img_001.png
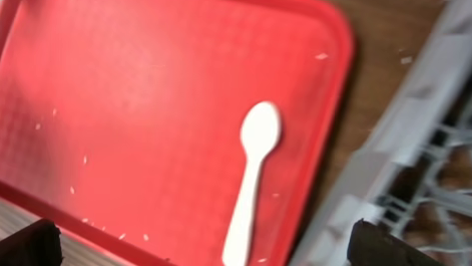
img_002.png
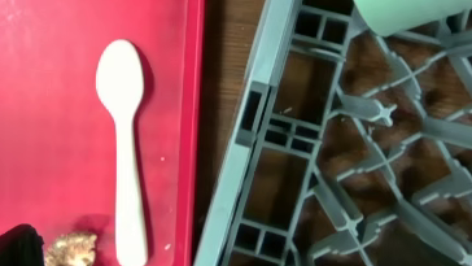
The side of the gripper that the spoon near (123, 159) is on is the left.
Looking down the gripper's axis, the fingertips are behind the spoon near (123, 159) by seventeen centimetres.
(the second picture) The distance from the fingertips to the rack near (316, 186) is nineteen centimetres.
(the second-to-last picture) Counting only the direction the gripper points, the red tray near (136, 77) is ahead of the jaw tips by twenty-seven centimetres.
